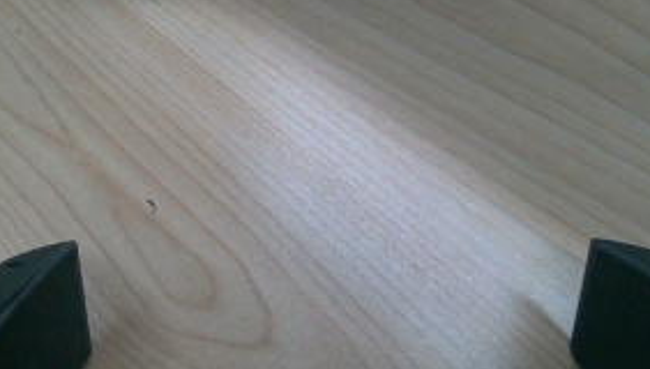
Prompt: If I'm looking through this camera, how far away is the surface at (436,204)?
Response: 0.109 metres

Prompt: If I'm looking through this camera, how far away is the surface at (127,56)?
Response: 0.123 metres

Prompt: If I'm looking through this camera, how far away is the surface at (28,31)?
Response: 0.125 metres

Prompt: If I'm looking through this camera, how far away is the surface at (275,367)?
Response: 0.088 metres

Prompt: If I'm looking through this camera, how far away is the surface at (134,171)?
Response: 0.106 metres

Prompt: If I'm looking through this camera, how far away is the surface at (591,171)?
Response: 0.116 metres

